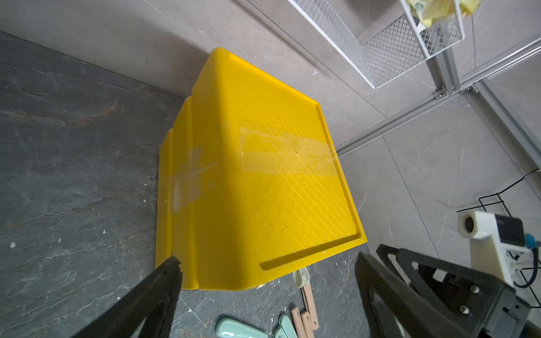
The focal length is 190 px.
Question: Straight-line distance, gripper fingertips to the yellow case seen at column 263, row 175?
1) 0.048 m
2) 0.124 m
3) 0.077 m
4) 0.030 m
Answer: 3

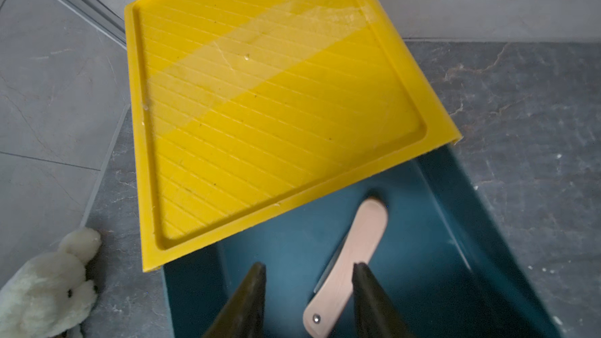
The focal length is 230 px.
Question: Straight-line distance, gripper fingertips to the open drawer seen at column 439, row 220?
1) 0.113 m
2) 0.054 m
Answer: 1

